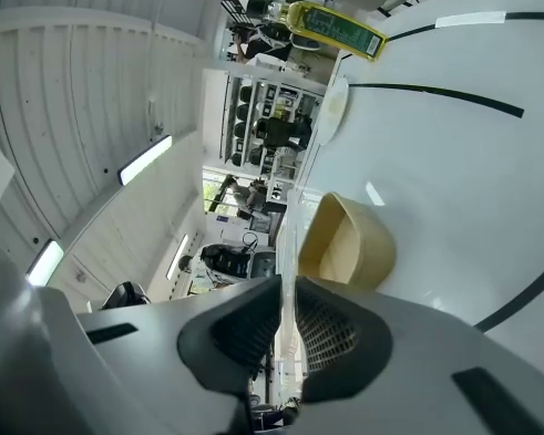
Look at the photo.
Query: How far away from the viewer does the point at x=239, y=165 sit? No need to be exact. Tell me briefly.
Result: From where the picture was taken, the point at x=239, y=165 is about 390 centimetres away.
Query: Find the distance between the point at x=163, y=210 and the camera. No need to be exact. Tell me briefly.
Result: The point at x=163, y=210 has a depth from the camera of 354 centimetres.
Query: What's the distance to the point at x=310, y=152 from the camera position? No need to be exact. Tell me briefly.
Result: Looking through the camera, the point at x=310, y=152 is about 46 centimetres away.
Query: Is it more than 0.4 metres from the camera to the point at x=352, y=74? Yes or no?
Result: no
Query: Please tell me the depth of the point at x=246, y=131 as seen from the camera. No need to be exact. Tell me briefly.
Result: In camera coordinates, the point at x=246, y=131 has a depth of 326 centimetres.
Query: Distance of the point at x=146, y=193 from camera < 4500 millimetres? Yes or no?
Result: yes
